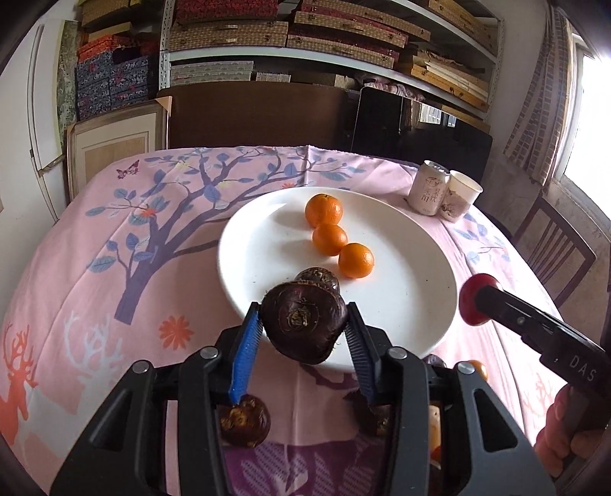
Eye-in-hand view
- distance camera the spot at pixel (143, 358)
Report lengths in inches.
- I'd say 5.8in.
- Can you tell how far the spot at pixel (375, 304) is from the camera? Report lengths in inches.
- 8.8in, roughly.
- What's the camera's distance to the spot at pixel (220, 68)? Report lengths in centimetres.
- 77.8cm.
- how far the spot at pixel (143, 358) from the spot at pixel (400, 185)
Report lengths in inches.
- Around 20.3in, point to point.
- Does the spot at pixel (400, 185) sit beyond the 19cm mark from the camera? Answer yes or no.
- yes
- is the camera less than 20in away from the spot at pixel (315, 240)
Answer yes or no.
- yes
